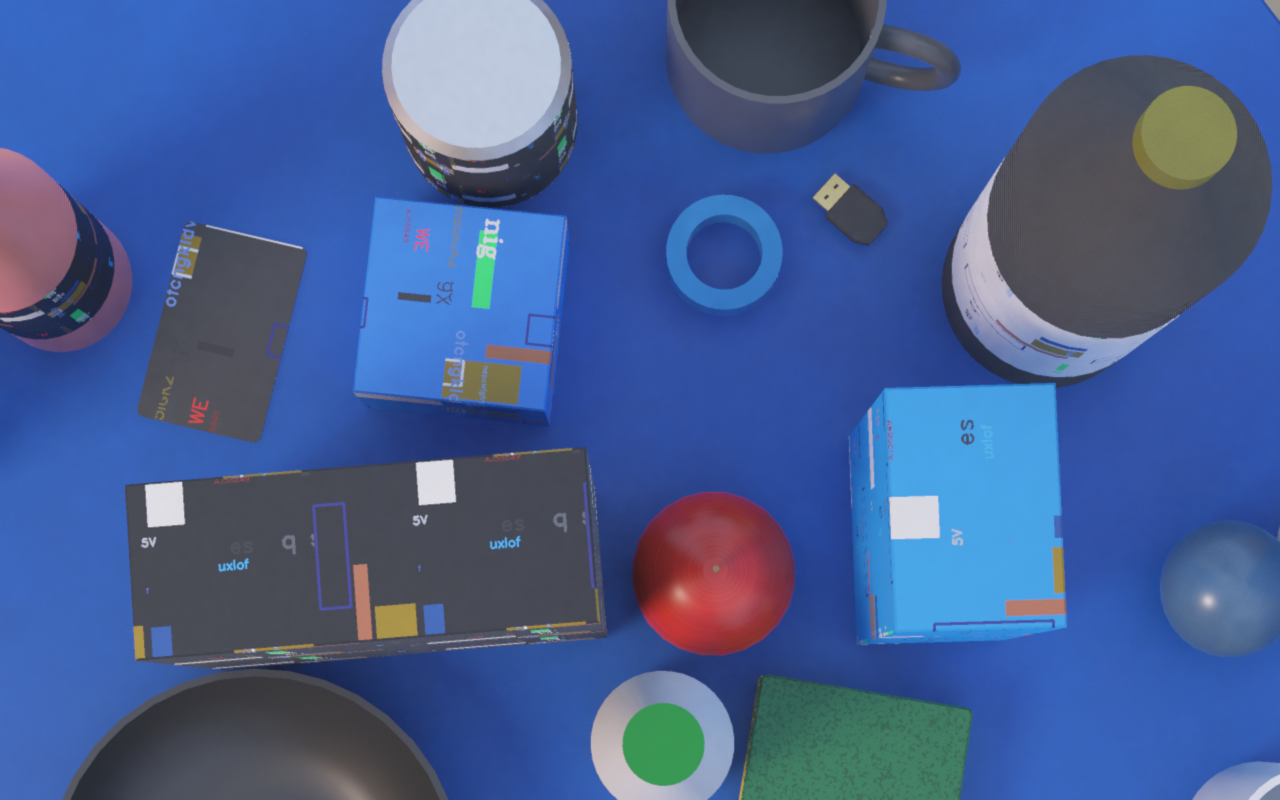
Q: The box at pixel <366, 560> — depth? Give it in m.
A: ~0.960 metres
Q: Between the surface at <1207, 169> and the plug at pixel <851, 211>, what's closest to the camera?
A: the surface at <1207, 169>
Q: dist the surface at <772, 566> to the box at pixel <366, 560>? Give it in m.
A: ~0.206 metres
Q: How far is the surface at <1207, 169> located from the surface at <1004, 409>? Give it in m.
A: ~0.154 metres
